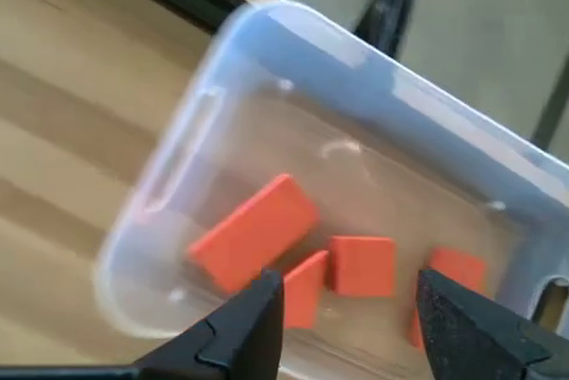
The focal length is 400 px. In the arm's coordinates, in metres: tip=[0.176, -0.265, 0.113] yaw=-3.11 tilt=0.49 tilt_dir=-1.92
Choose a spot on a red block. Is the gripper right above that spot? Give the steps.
Red block: at (303, 281)
Spot straight below the gripper: (303, 269)
Offset right in the image ~ 0.001 m
Offset up in the image ~ -0.006 m
Image right, in the arm's axes = (cos(yaw), sin(yaw)) = (cos(-3.11), sin(-3.11)) = (-1.000, -0.032)
Image up, in the arm's axes = (-sin(yaw), cos(yaw)) = (0.032, -1.000)
Move = offset right * image right + offset up * image up = 0.001 * (-1.000, -0.032) + (-0.006) * (0.032, -1.000) = (-0.001, 0.006) m
Target = tip + move = (0.176, -0.265) + (-0.001, 0.006) = (0.175, -0.259) m
Length of the move = sqrt((-0.001)**2 + 0.006**2) = 0.006 m
Lined up (within 0.02 m)? 0.006 < 0.02, so yes
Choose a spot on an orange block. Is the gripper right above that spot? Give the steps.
Orange block: at (270, 221)
Spot straight below the gripper: (303, 269)
Offset right in the image ~ -0.016 m
Offset up in the image ~ 0.024 m
Image right, in the arm's axes = (cos(yaw), sin(yaw)) = (cos(-3.11), sin(-3.11)) = (-1.000, -0.032)
Image up, in the arm's axes = (-sin(yaw), cos(yaw)) = (0.032, -1.000)
Move = offset right * image right + offset up * image up = -0.016 * (-1.000, -0.032) + 0.024 * (0.032, -1.000) = (0.017, -0.023) m
Target = tip + move = (0.176, -0.265) + (0.017, -0.023) = (0.193, -0.288) m
Length of the move = sqrt(0.017**2 + (-0.023)**2) = 0.029 m
Lined up (within 0.02 m)? 0.029 >= 0.02, so no
